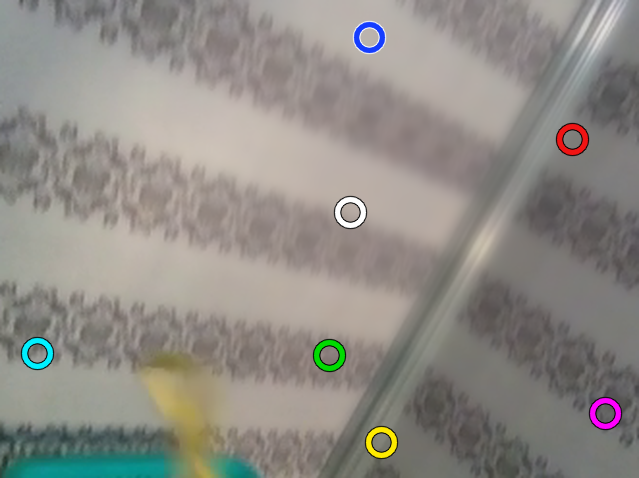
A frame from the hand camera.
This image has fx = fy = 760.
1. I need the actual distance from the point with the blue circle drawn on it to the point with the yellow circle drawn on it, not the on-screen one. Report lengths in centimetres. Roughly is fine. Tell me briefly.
Somewhere around 50 cm.
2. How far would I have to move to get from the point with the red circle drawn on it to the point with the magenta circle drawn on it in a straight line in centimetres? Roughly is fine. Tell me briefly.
Estimated: 30 cm.
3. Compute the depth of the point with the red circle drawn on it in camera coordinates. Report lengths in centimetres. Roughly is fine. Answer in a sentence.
The point with the red circle drawn on it sits about 84 cm away.
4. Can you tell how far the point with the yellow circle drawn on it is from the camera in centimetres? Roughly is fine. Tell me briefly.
Roughly 94 cm from the viewpoint.
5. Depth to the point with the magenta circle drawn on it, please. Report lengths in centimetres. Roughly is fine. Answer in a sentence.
It's 76 cm away.
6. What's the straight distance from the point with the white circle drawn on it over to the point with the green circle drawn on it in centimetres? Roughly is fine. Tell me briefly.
Roughly 18 cm in a straight line.
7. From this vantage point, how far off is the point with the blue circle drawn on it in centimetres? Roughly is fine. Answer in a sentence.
The camera is 69 cm from the point with the blue circle drawn on it.
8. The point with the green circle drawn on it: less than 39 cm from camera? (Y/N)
N
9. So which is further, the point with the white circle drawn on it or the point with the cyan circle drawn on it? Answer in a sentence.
The farther one is the point with the white circle drawn on it.
